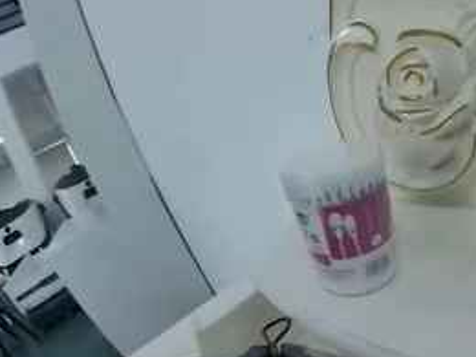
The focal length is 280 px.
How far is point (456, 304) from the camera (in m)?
0.122
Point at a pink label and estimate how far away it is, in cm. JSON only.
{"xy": [357, 226], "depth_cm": 13.3}
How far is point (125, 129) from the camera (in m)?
1.154
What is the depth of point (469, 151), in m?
0.162
